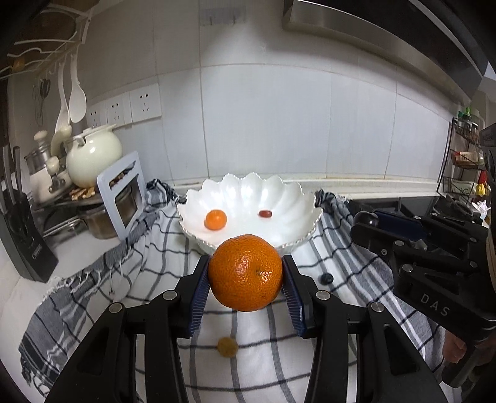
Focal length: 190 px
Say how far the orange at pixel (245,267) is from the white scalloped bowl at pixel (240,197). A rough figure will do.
roughly 39 cm

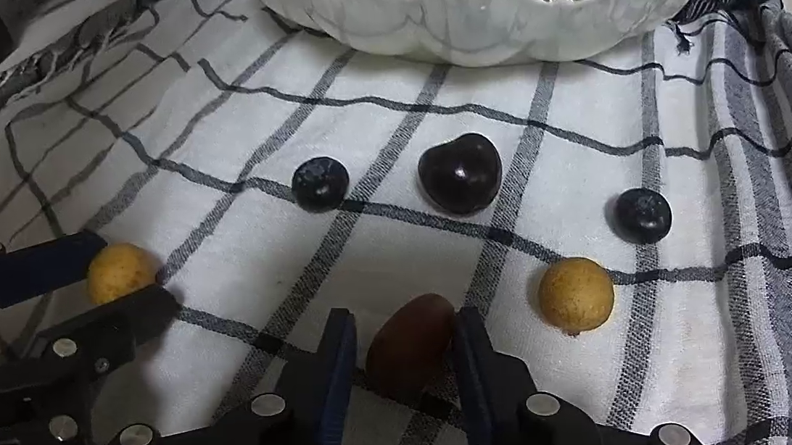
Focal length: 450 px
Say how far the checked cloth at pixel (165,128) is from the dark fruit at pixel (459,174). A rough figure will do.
roughly 15 cm

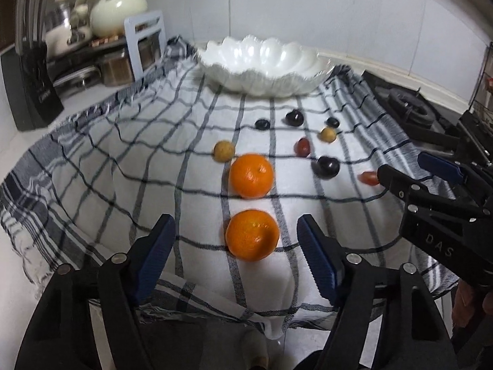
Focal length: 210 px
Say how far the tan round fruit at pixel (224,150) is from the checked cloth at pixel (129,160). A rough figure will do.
roughly 13 cm

